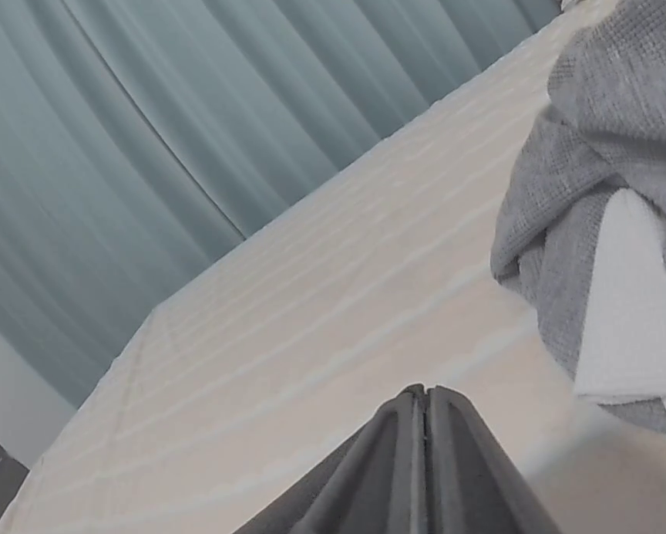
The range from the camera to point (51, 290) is one hundred seventy-four centimetres.
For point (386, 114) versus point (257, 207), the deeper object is point (257, 207).
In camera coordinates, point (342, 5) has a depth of one hundred four centimetres.
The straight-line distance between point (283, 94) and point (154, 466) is one hundred eight centimetres.
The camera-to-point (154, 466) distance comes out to forty centimetres.
